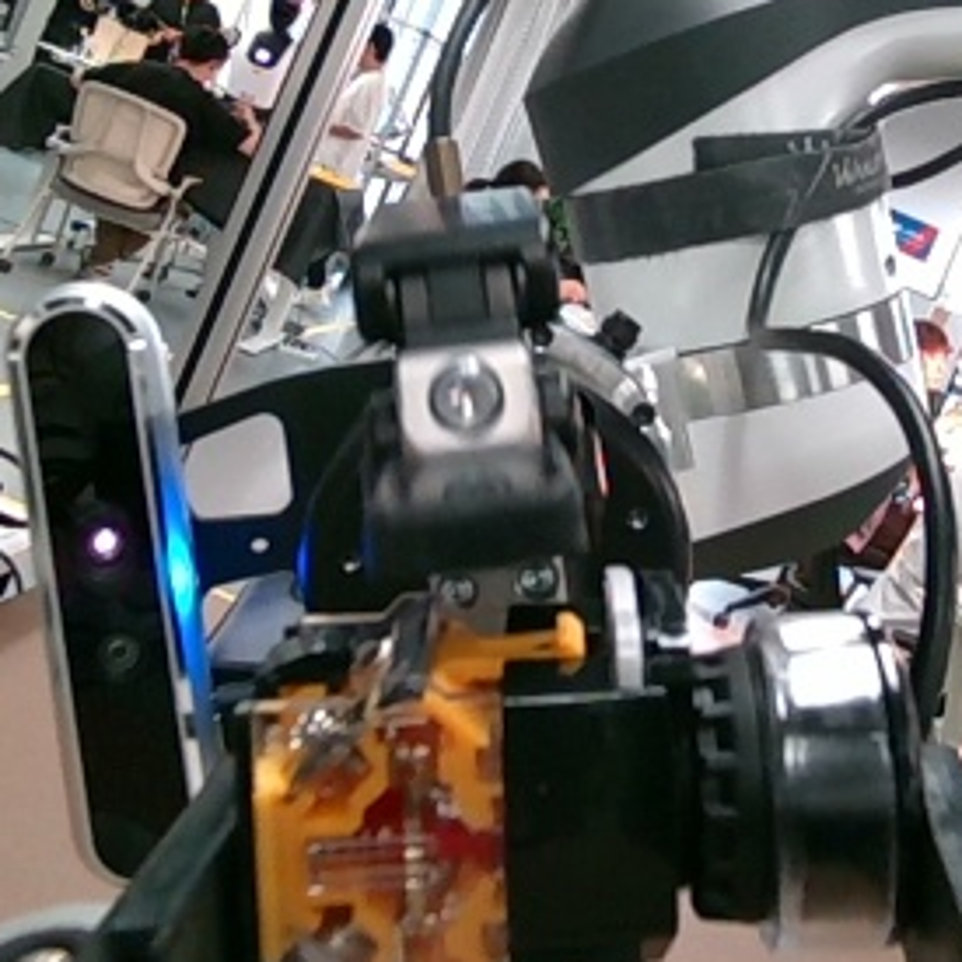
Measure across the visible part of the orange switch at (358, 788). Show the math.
True size: about 2.4 cm
Edges: (253, 763), (505, 824)
Apparent size = sqrt((505 - 253)^2 + (824 - 763)^2) = 259 px
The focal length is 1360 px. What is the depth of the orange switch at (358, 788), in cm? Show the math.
Distance = focal length * true size / apparent size = 1360 * 2.4 / 259 = 12.6 cm
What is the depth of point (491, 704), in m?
0.127
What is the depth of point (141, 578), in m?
0.203
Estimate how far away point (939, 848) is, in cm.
12.9
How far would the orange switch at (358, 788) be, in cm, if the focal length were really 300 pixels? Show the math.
Distance = focal length * true size / apparent size = 300 * 2.4 / 259 = 2.8 cm
